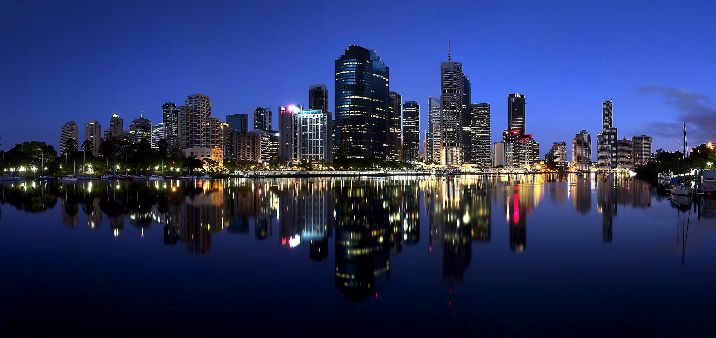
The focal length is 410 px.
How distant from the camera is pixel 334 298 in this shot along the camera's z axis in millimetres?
8914

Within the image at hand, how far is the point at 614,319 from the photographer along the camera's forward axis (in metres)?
7.74

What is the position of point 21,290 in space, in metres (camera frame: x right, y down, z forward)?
(-7.52, 2.71, 9.25)

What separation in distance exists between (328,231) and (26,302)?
11.0m

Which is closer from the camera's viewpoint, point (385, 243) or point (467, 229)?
point (385, 243)

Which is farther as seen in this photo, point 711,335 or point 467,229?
point 467,229

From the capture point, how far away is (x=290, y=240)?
15680mm

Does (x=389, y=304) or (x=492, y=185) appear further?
(x=492, y=185)

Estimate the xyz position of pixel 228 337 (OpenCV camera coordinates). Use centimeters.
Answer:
(-211, 276, 676)

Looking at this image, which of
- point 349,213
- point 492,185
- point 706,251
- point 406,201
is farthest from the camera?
point 492,185

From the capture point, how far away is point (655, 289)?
9.64 m

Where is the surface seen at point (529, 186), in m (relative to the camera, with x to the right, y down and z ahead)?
(29.52, 2.93, 71.12)

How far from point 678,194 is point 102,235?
161 feet

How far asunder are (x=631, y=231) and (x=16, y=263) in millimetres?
23245

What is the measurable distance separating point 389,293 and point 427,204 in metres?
22.7

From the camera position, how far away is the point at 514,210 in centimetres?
2755

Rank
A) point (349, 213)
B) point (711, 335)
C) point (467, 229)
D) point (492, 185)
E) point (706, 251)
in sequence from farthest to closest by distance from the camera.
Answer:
point (492, 185), point (349, 213), point (467, 229), point (706, 251), point (711, 335)

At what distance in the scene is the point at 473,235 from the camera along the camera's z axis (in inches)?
675

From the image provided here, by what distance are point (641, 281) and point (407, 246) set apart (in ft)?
22.4

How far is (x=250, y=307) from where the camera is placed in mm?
8258

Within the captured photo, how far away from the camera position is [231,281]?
33.2 ft

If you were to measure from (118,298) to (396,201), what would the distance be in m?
26.2

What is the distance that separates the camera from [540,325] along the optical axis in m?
7.41
